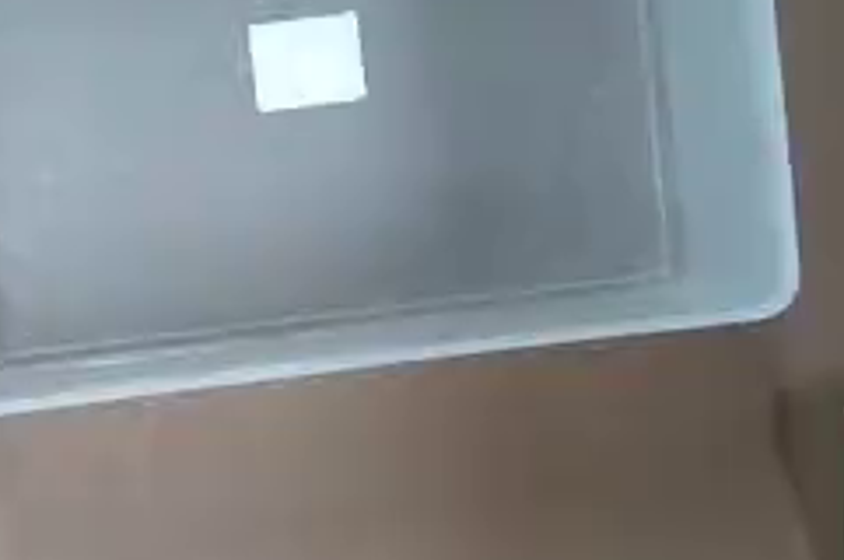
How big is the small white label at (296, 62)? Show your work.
True size ≈ 4.4 cm
Edge pixels: (255, 68), (359, 55)
Apparent size = √((359 − 255)² + (68 − 55)²) = 105 px
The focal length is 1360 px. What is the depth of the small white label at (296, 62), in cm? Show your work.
Depth = focal length × true size ÷ apparent size = 1360 × 4.4 ÷ 105 = 57.0 cm
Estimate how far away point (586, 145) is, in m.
0.57
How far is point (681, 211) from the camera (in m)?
0.56
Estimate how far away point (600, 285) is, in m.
0.57
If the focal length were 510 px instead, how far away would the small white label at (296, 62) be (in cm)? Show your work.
Depth = focal length × true size ÷ apparent size = 510 × 4.4 ÷ 105 = 21.4 cm
